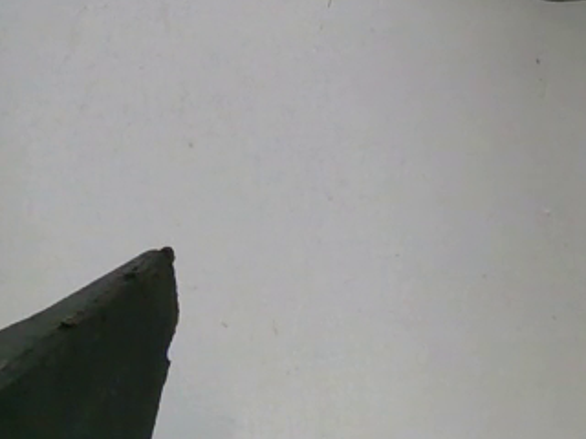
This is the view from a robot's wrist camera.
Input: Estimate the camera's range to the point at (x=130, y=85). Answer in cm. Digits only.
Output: 31.6
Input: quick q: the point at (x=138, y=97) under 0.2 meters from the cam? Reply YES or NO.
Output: NO
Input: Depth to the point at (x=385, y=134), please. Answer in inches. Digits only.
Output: 12.4
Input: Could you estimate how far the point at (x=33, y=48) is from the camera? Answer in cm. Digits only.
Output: 31.6
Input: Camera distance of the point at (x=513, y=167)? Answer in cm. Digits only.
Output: 31.6
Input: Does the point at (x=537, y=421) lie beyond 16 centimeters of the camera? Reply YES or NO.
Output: YES
